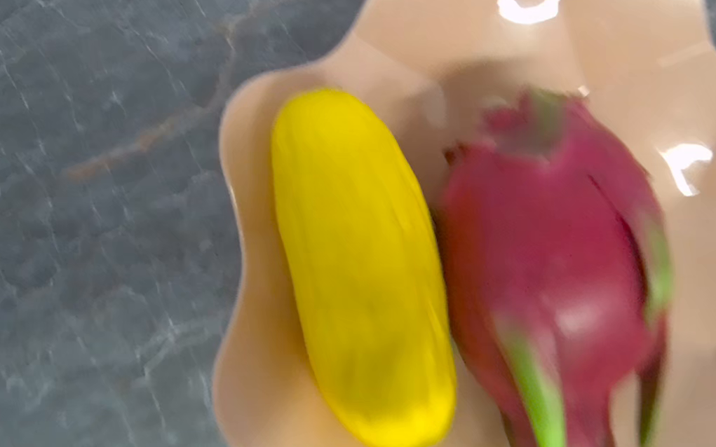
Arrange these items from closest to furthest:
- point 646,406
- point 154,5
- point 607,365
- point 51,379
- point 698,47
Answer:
1. point 607,365
2. point 646,406
3. point 698,47
4. point 51,379
5. point 154,5

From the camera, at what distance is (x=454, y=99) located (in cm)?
22.1

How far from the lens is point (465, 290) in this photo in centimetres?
15.7

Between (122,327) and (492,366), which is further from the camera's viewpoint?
(122,327)

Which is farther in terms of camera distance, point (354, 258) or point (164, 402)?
point (164, 402)

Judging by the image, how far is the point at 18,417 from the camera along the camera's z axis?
0.699ft

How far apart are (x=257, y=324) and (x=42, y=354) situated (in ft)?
0.395

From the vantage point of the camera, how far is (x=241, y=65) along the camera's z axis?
24.8 centimetres

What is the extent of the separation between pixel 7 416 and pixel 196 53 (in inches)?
7.03

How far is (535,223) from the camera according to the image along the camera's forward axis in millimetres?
144

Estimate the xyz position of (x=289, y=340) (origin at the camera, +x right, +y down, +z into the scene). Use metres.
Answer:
(-0.024, 0.040, 0.171)

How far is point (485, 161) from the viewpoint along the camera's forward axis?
159 mm

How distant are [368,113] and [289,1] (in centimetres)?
12.6

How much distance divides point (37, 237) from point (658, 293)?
25.6 centimetres

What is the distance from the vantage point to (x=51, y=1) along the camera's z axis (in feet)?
0.835

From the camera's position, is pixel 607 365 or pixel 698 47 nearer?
pixel 607 365

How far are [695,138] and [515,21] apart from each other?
0.308ft

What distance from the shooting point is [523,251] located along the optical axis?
14.4 cm

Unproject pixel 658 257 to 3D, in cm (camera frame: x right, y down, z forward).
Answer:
(9.0, 1.0, 13.5)

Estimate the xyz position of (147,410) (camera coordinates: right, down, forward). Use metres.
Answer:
(-0.093, 0.079, 0.214)

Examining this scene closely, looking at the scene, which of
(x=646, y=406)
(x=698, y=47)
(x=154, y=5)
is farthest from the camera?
(x=154, y=5)

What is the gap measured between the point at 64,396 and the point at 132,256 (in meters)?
0.064

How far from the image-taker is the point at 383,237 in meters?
0.147
